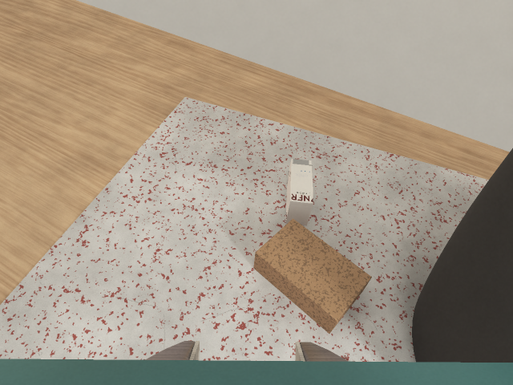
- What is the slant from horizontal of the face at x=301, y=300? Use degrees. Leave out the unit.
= 90
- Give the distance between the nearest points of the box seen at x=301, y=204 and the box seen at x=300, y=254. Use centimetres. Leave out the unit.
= 1.5
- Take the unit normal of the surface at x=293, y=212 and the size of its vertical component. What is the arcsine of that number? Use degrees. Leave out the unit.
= 0
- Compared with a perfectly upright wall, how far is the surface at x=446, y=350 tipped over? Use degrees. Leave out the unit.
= 6
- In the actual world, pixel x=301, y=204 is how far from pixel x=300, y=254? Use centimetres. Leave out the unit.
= 5.8
